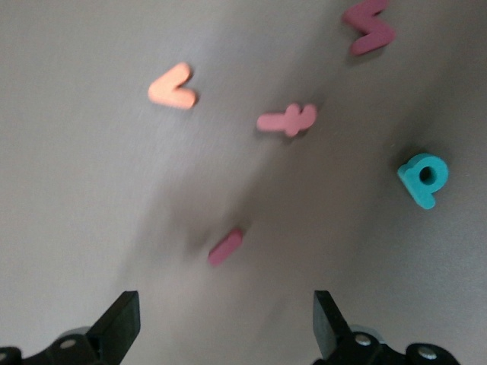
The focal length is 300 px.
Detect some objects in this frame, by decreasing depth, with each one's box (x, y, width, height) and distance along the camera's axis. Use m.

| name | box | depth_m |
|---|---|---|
| pink letter piece | [208, 228, 35, 39] | 0.192 |
| teal letter p | [397, 154, 51, 55] | 0.185 |
| pink letter piece | [256, 103, 61, 34] | 0.171 |
| pink letter piece | [148, 62, 49, 48] | 0.166 |
| pink letter piece | [342, 0, 54, 56] | 0.157 |

